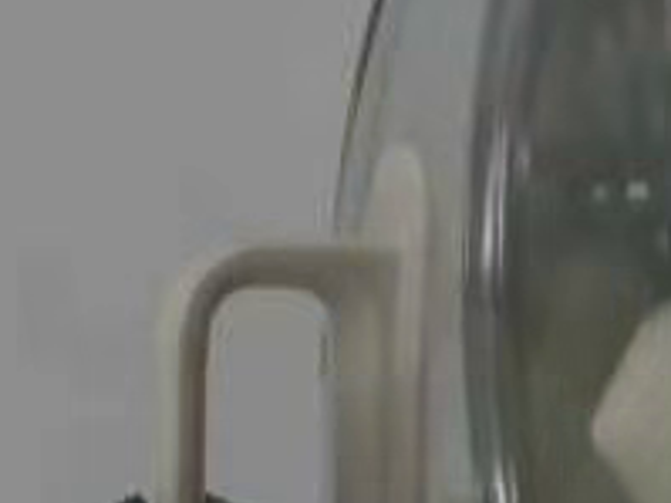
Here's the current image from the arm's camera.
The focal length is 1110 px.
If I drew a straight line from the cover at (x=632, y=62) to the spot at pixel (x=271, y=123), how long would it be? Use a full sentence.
The real-world distance between the cover at (x=632, y=62) and the spot at pixel (x=271, y=123) is approximately 23.2 cm.
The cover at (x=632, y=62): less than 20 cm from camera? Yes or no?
no
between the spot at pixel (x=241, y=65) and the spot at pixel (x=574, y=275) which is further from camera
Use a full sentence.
Of the spot at pixel (x=241, y=65) and the spot at pixel (x=574, y=275), the more distant from the viewpoint is the spot at pixel (x=241, y=65).
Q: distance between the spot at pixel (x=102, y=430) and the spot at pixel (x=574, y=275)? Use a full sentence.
As the crow flies, the spot at pixel (x=102, y=430) to the spot at pixel (x=574, y=275) is 24.8 cm.
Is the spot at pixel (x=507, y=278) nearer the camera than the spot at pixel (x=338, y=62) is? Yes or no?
yes
